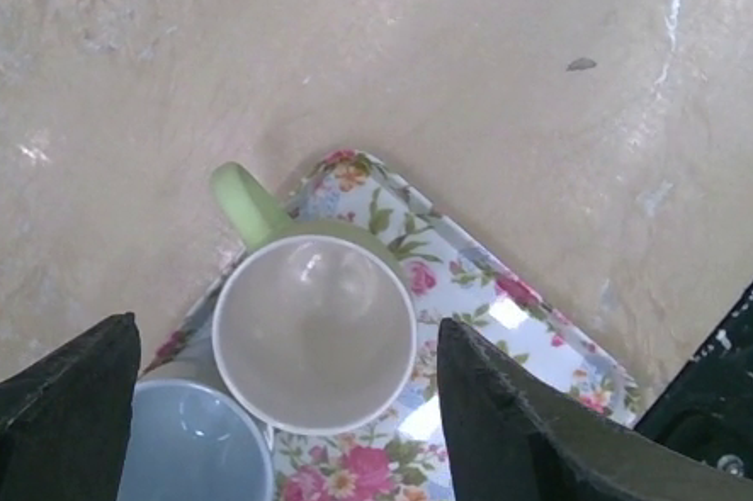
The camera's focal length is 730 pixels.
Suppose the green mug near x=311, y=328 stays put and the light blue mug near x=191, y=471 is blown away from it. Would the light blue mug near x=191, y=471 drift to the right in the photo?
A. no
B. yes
A.
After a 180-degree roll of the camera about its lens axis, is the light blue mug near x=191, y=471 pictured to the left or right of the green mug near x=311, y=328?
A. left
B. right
B.
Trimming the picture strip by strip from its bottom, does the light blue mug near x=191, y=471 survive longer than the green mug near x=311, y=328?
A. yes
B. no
B.
